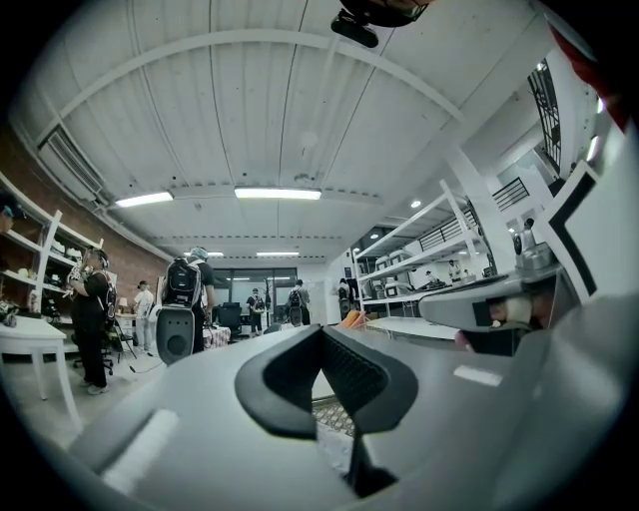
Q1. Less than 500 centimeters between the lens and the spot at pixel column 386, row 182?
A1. yes

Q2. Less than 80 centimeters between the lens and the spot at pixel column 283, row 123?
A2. no

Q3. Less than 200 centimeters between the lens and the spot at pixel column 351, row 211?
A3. no

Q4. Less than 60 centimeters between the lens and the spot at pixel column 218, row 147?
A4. no

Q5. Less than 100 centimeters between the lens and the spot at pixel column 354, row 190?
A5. no

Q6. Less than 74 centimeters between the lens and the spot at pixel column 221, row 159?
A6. no

